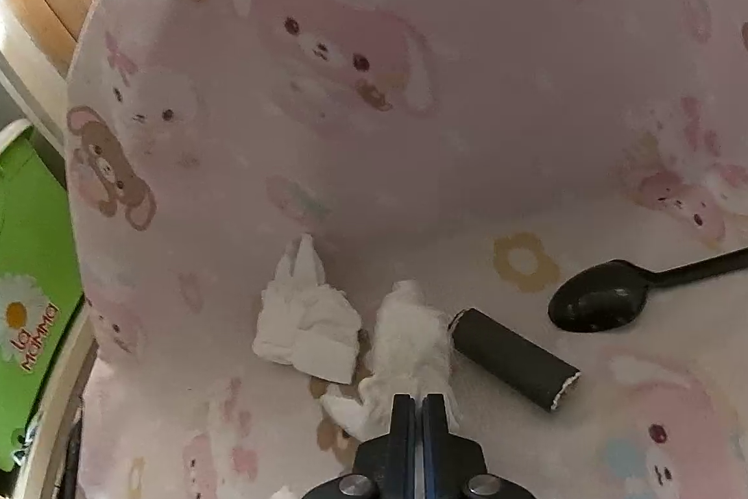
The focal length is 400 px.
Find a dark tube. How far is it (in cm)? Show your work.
Position in the image: (515, 358)
Opposite edges: (497, 378), (523, 336)
Span in the image = √((523 − 497)² + (378 − 336)²) = 49 px
True span ≈ 1.7 cm
Distance = focal length × true span ÷ span in the image = 400 × 1.7 ÷ 49 = 13.9 cm
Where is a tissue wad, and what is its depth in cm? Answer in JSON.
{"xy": [410, 353], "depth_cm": 12.9}
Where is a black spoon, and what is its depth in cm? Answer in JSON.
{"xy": [612, 300], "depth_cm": 12.8}
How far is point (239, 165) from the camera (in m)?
0.17
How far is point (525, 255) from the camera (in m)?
0.17
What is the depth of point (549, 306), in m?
0.14
